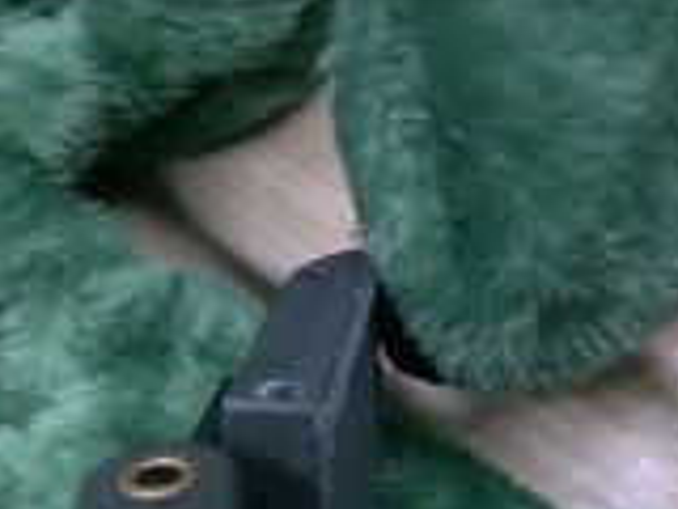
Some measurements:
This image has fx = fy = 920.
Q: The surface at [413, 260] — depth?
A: 0.085 m
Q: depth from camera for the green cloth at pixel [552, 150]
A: 0.082 m
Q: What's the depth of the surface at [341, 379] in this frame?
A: 0.070 m
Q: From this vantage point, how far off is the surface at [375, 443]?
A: 0.086 m
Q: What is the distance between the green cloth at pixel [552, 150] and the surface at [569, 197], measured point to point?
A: 0.005 m
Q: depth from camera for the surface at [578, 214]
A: 0.082 m
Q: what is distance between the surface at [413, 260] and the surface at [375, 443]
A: 0.017 m
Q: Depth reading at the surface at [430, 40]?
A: 0.084 m
